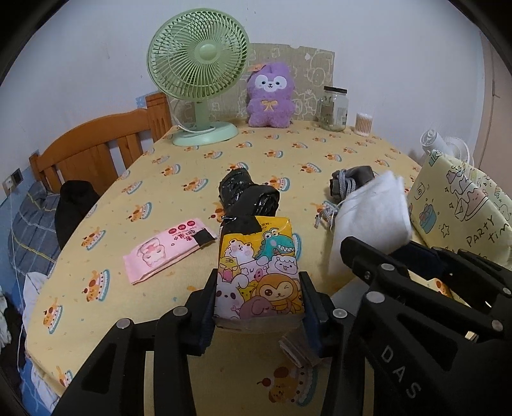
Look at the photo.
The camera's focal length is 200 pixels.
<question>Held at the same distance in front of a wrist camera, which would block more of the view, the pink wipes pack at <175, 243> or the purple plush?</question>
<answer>the purple plush</answer>
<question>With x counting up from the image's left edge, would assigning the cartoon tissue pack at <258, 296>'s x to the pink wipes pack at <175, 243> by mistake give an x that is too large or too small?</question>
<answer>too large</answer>
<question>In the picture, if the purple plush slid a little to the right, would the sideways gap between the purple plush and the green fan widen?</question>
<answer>yes</answer>
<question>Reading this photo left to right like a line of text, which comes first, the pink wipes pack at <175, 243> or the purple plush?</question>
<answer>the pink wipes pack</answer>
